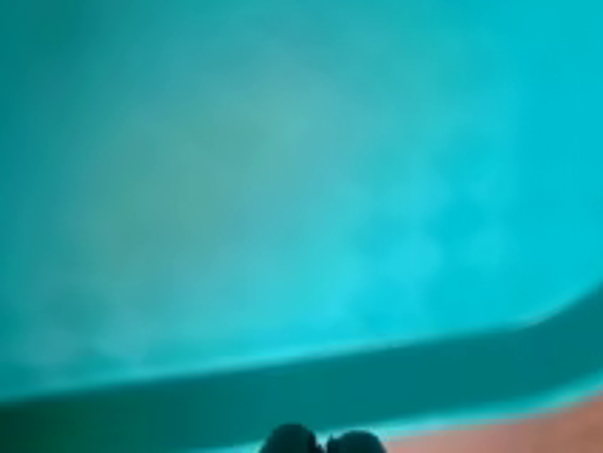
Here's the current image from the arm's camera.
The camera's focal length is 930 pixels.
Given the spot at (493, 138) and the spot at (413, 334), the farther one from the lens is the spot at (413, 334).
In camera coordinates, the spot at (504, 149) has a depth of 19.0 cm.
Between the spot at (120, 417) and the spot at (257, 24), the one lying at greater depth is the spot at (120, 417).
